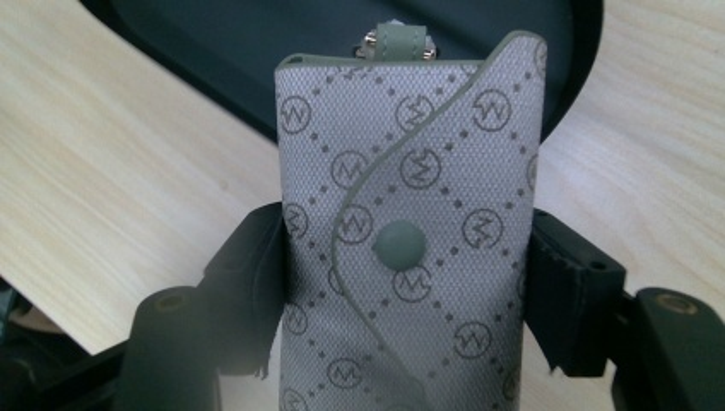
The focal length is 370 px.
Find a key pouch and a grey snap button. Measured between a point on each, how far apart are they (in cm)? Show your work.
Key pouch: at (409, 134), depth: about 7.2 cm
Grey snap button: at (399, 247), depth: about 7.5 cm
Difference in the image plane: about 2.2 cm
Depth difference = 7.5 - 7.2 = 0.3 cm
Distance = sqrt(difference in the image plane^2 + depth difference^2) = sqrt(2.2^2 + 0.3^2) = 2.2 cm
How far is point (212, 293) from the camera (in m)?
0.07
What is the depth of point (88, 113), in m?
0.24
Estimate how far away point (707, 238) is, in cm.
17.1
